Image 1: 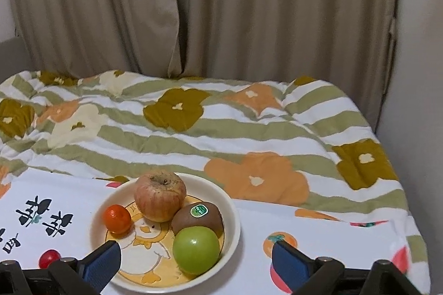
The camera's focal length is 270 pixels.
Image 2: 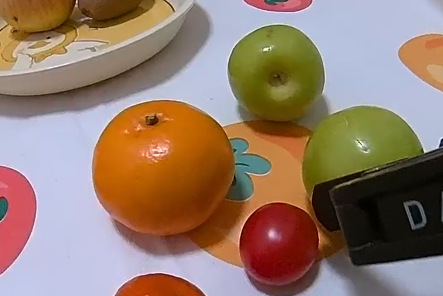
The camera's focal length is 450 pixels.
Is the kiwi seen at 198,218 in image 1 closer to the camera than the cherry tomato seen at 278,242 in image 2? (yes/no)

No.

